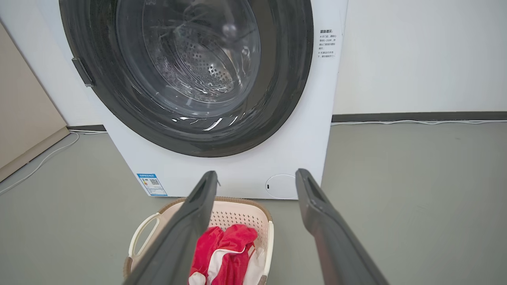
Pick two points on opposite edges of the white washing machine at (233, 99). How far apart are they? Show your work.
Real size: about 61.1 cm
Endpoints: (90, 99), (333, 99)
Size in pixels = 333 - 90 = 243 px
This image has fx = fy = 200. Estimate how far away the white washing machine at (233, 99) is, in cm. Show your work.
Distance from the camera = focal length * real size / size in pixels = 200 * 61.1 / 243 = 50.3 cm
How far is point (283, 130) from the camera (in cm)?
50.7
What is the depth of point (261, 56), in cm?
40.8
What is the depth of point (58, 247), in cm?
62.3
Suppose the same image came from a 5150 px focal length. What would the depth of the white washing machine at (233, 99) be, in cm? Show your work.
Distance from the camera = focal length * real size / size in pixels = 5150 * 61.1 / 243 = 1294.9 cm
